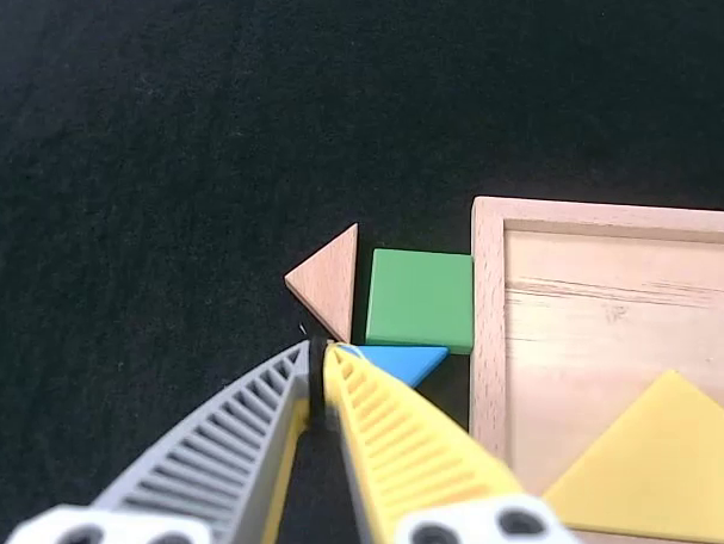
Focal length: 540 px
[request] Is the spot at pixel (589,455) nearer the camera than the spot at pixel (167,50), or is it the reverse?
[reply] The spot at pixel (589,455)
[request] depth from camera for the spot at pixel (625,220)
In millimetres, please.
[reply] Approx. 204 millimetres
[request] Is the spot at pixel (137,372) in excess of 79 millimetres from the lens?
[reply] Yes
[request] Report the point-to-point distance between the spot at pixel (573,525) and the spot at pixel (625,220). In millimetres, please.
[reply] Approx. 109 millimetres
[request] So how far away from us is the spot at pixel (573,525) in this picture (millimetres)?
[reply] Approx. 157 millimetres
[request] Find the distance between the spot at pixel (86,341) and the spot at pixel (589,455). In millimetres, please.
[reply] Approx. 167 millimetres
